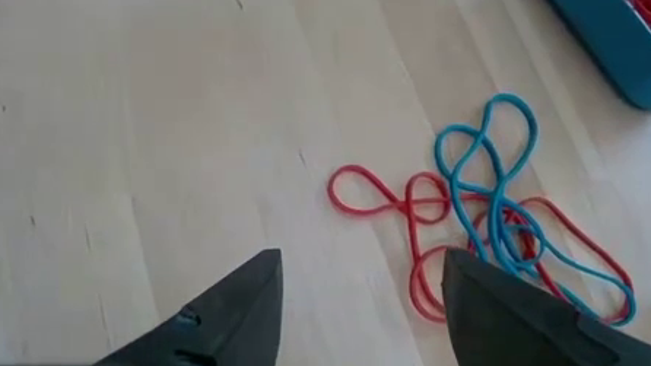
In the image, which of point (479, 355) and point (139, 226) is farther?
point (139, 226)

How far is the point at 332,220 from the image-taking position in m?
0.202

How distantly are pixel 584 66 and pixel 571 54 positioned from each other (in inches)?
0.40

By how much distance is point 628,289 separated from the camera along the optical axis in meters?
0.229

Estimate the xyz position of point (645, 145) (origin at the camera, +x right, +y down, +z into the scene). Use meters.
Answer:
(0.182, -0.021, 0.271)

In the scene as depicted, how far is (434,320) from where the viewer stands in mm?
197

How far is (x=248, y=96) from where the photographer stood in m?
0.213

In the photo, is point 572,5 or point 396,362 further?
point 572,5

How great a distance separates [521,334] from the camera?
7.4 cm

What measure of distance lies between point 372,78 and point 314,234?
0.285ft

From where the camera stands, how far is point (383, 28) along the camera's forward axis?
25.0 centimetres

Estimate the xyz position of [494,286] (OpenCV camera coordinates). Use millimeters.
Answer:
(30, 19, 85)

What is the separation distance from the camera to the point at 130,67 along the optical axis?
203mm

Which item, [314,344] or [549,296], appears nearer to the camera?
[549,296]

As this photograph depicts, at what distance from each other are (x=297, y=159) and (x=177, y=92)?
0.059 meters

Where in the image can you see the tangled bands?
(492,220)

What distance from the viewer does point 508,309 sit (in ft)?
0.256

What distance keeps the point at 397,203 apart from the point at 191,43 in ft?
0.386
